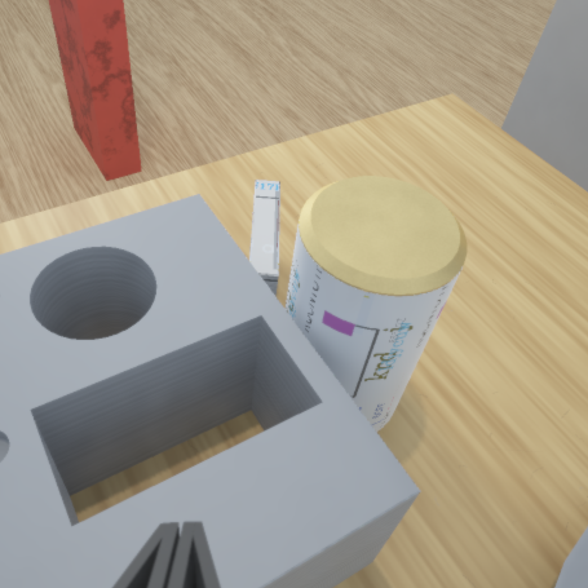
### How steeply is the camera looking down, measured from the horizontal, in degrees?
49

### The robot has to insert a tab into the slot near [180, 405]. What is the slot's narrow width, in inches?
1.8

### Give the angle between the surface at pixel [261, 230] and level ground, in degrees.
0

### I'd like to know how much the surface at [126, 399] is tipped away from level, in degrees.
90

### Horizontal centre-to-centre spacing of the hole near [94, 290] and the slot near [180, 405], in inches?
2.7

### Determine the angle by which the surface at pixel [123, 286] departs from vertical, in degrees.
0

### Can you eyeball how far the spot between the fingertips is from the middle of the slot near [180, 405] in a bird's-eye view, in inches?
2.9

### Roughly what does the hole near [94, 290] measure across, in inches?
2.1

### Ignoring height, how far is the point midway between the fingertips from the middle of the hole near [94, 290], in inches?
5.4

